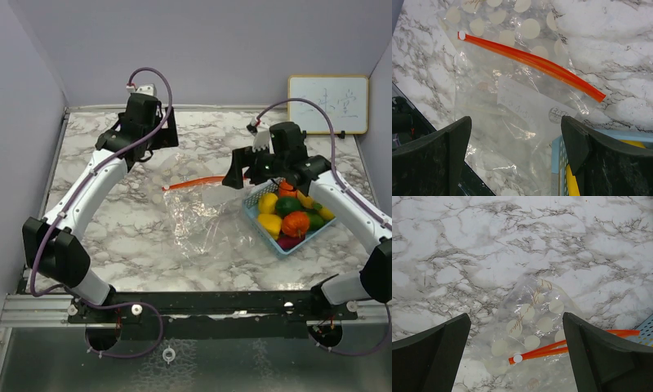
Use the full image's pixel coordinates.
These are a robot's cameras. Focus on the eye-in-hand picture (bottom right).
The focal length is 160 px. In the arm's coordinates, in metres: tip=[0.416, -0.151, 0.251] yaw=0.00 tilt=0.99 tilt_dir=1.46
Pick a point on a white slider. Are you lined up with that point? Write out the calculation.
White slider: pixel (518, 358)
Where the gripper would land, going straight down: (506, 314)
Error right in the image ~ 0.020 m
Error up in the image ~ -0.075 m
Image right, in the arm's axes = (cos(yaw), sin(yaw)) = (cos(0.00), sin(0.00)) = (1.000, 0.000)
Image up, in the arm's axes = (-sin(yaw), cos(yaw)) = (0.000, 1.000)
Move = error right * image right + error up * image up = 0.020 * (1.000, 0.000) + (-0.075) * (0.000, 1.000) = (0.020, -0.075) m
New position = tip + move = (0.416, -0.151) + (0.020, -0.075) = (0.436, -0.226) m
Distance to move = sqrt(0.020**2 + (-0.075)**2) = 0.078 m
Lined up (within 0.02 m)? 0.078 >= 0.02, so no
